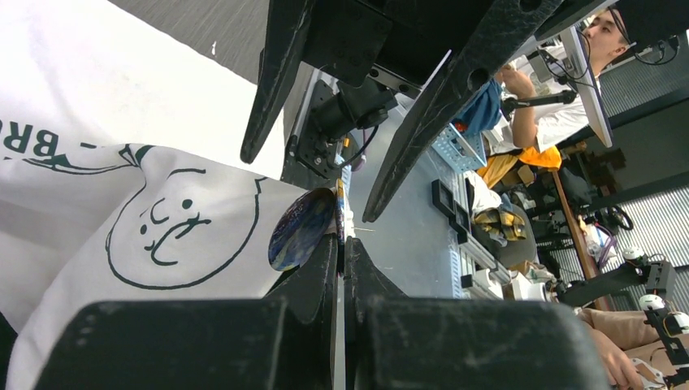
How far into the scene is point (x=349, y=179), counting from the camera? (in millimetres) A rough figure will do.
Answer:
That's 606 mm.
Looking at this photo, what's the depth of point (x=669, y=249)? (in millimetres) A rough figure will do.
Answer:
Roughly 3081 mm from the viewpoint.
Is point (x=506, y=214) further away from the camera than point (x=461, y=179)?
Answer:
Yes.
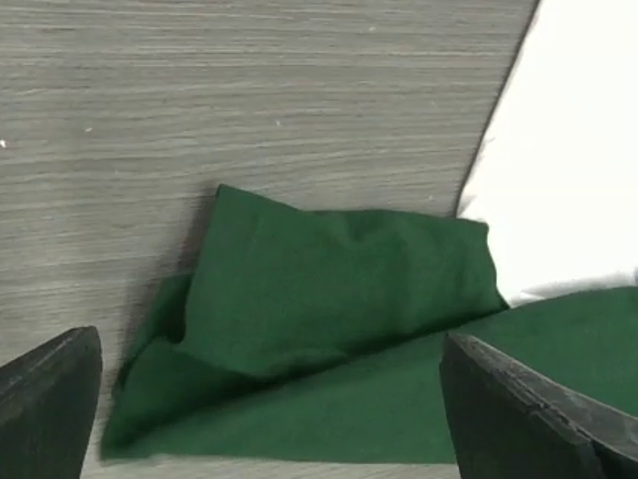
How far into the scene is point (x=551, y=252), counting from the camera? (in millimetres) A rough figure will do.
Answer:
That's 399 mm.
Looking at this photo, what's the depth of point (x=226, y=210)? (in millimetres) A rough figure will do.
Answer:
Roughly 294 mm from the viewpoint.
Is point (x=434, y=157) further away from the camera than point (x=202, y=65)?
Answer:
Yes.
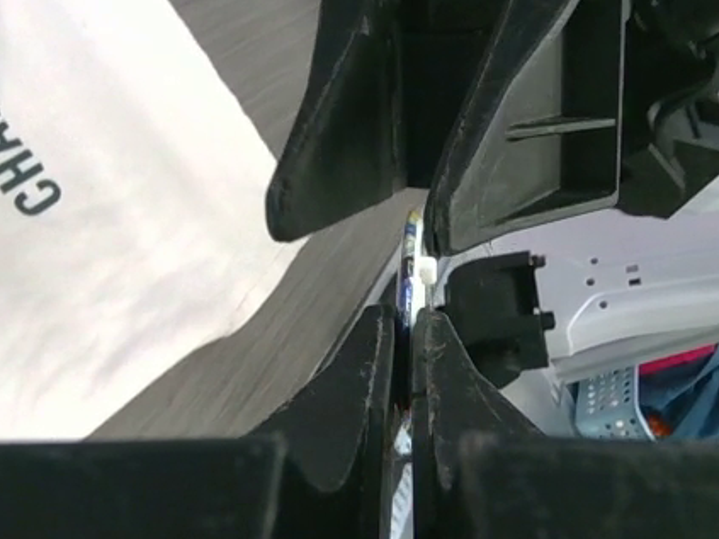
How far into the scene is point (x=449, y=9), counting from the camera? (in millimetres) A rough figure will do.
Answer:
That's 218 mm.
Looking at this photo, what's the depth of point (x=415, y=131)? (in millimetres) A rough figure will do.
Answer:
Roughly 229 mm from the viewpoint.
Is point (x=514, y=153) further away from the camera than point (x=602, y=398)?
Answer:
No.
